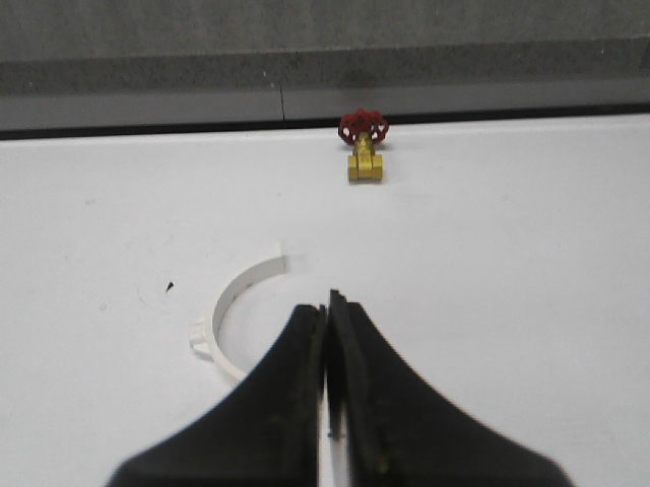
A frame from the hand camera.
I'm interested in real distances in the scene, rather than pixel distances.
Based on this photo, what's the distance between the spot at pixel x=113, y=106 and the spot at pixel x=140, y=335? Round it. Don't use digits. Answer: thirty centimetres
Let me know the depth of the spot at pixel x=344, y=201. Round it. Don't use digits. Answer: forty-seven centimetres
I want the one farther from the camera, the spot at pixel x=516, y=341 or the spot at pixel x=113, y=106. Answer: the spot at pixel x=113, y=106
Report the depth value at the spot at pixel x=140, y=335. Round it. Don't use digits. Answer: thirty-seven centimetres
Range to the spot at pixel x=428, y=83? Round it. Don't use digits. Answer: fifty-three centimetres
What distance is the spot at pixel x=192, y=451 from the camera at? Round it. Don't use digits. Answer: six centimetres
